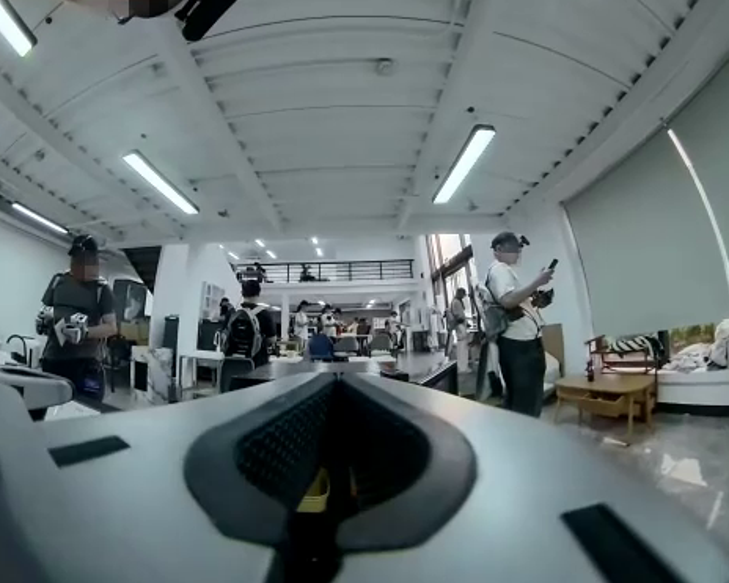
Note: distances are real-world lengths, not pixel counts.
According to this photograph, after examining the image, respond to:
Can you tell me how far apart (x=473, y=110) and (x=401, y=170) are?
1052 millimetres

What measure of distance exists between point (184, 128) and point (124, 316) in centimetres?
396.0

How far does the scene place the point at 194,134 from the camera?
1605 millimetres

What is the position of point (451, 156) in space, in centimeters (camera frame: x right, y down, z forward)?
(99.5, -145.6, 229.5)

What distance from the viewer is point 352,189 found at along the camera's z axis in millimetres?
2860

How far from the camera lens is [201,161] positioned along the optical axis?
6.521 ft

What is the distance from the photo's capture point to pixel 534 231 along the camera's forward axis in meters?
3.174

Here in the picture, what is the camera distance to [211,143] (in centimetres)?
177.0

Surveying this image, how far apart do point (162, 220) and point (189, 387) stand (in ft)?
9.183

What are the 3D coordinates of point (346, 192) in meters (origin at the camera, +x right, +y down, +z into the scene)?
(-0.227, -1.302, 2.937)

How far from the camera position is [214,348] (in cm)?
336.1

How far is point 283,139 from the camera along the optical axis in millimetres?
1888

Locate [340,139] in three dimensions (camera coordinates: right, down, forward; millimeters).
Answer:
(-215, -1458, 1978)

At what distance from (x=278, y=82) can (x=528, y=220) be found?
3.784 m

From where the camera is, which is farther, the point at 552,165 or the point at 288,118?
the point at 552,165

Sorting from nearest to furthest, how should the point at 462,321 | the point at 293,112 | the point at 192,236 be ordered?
the point at 293,112 → the point at 192,236 → the point at 462,321

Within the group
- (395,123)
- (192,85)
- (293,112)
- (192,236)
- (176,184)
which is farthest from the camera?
(192,236)

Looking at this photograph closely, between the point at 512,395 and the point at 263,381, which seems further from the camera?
the point at 512,395

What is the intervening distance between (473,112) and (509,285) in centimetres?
153.7

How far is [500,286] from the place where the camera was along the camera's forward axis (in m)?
1.581

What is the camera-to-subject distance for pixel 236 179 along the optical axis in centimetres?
242.2

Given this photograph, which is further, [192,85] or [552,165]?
[552,165]

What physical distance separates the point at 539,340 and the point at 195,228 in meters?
4.828
